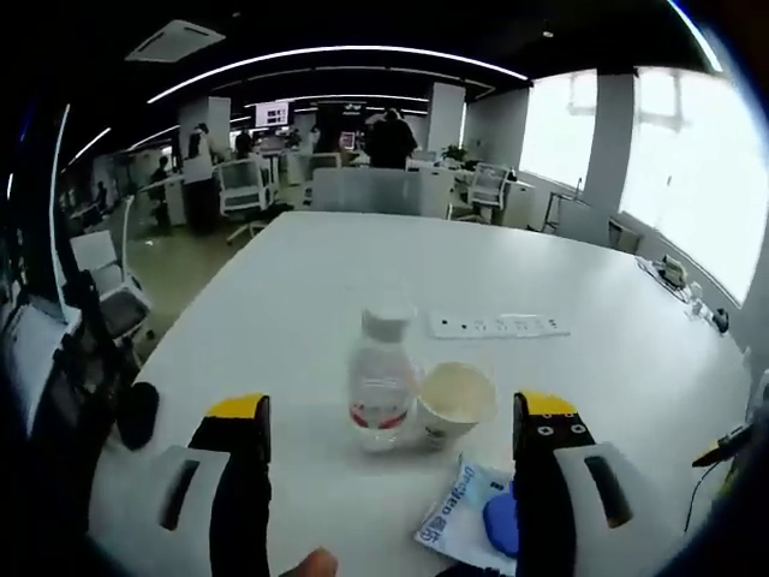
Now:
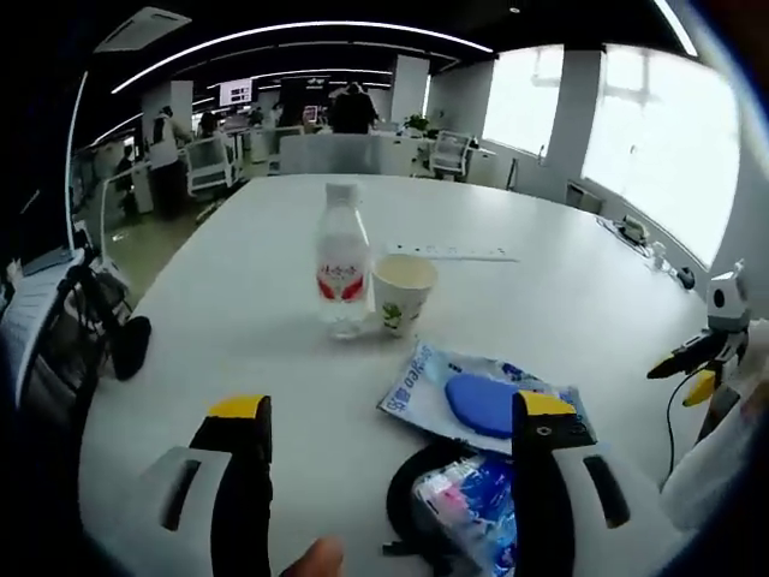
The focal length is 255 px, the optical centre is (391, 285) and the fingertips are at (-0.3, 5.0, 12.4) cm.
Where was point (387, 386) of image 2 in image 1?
[423, 513]
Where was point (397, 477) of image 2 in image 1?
out of view
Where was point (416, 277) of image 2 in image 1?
[467, 388]
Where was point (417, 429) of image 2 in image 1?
[450, 560]
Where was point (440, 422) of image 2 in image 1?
[474, 551]
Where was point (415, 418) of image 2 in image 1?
[448, 549]
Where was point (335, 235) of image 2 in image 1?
[375, 371]
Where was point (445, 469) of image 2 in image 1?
out of view
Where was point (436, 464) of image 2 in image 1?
out of view
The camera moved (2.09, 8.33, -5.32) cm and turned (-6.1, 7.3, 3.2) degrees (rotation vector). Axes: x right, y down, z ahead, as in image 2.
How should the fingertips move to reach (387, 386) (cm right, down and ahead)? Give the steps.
Same point in image 1: (423, 513)
Lens distortion: too large to triangulate
Depth by eye ≈ 24.7 cm
Right of the camera ≈ -0.4 cm
Down from the camera ≈ 10.3 cm
Offset = (right, down, depth) - fingertips = (-0.4, 10.3, 24.7) - (-0.3, 5.0, 12.4) = (-0.1, 5.3, 12.3) cm
Between the fingers? no
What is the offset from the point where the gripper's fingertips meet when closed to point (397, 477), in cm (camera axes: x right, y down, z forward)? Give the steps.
Same point in image 1: out of view, so can't triangulate
Depth by eye ≈ 16.3 cm
Right of the camera ≈ 0.5 cm
Down from the camera ≈ 15.6 cm
Offset = (right, down, depth) - fingertips = (0.5, 15.6, 16.3) - (-0.3, 5.0, 12.4) = (0.8, 10.6, 3.9) cm
Between the fingers? no
